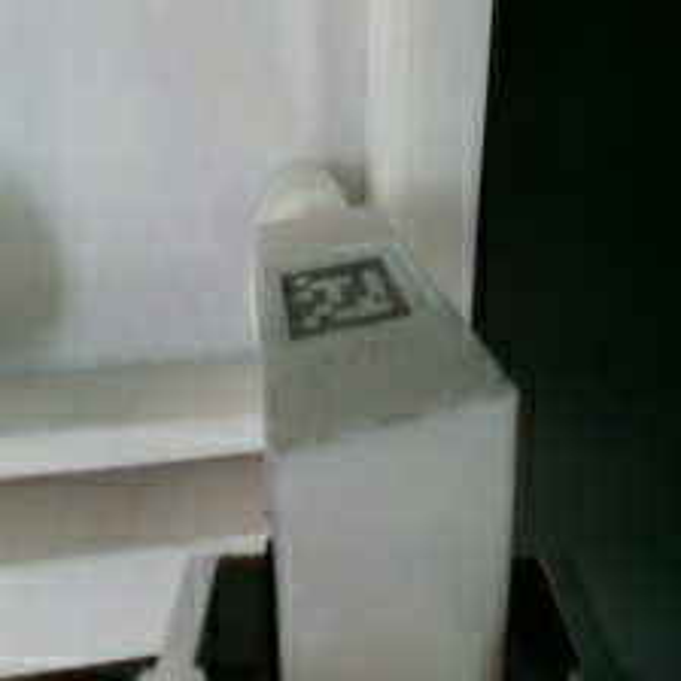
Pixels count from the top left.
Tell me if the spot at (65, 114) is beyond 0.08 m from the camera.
yes
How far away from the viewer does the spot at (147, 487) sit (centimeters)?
It's about 13.6 cm away.
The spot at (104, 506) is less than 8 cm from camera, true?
no
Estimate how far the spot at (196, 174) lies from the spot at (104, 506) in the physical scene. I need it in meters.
I get 0.057 m.
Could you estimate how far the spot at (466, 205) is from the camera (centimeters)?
Its depth is about 12.9 cm.
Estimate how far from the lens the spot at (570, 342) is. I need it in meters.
Around 0.173 m.
